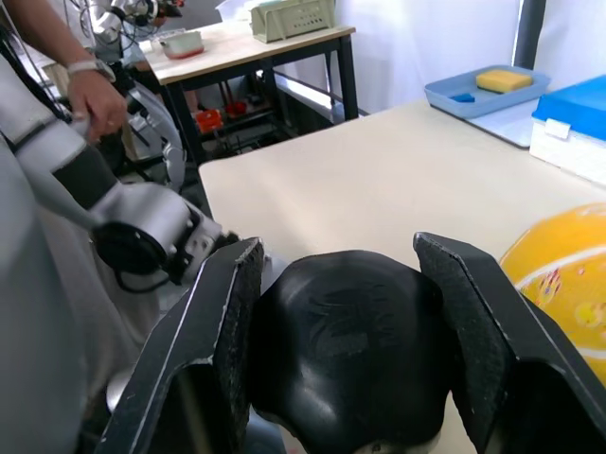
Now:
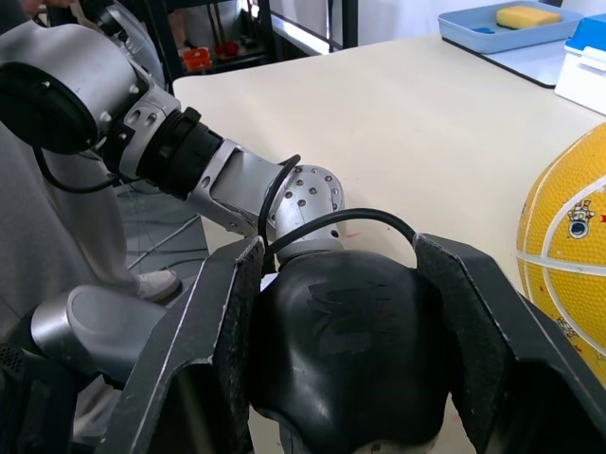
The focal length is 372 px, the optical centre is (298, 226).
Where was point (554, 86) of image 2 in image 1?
[528, 147]
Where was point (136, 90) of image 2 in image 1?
[191, 224]
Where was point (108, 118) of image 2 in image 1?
[175, 250]
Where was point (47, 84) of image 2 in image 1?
[138, 236]
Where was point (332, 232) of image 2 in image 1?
hidden
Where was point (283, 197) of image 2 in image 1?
hidden
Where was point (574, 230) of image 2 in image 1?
hidden
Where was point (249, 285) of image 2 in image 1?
on the gripper
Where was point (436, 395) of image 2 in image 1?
on the gripper
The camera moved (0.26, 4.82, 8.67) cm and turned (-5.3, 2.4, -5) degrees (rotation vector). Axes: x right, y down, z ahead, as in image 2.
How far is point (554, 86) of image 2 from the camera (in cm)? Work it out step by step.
Match in image 1: (528, 147)
Lens distortion: too large to triangulate
Depth by eye: about 52.3 cm
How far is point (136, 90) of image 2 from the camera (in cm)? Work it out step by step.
Match in image 1: (191, 224)
Lens distortion: small
With the camera's turn undone = (191, 224) rotated by (5.3, -2.4, 5) degrees = (175, 179)
Disparity in y = 179 - 90 = 89 px
Pixels from centre = 179 - 226 = -47 px
Depth = (focal length * move down - pixels from centre * move ahead) / disparity = (372 * 4.82 - (-47) * 8.67) / 89 = (1793.04 - (-407.49)) / 89 = 2200.53 / 89 = 24.7 cm
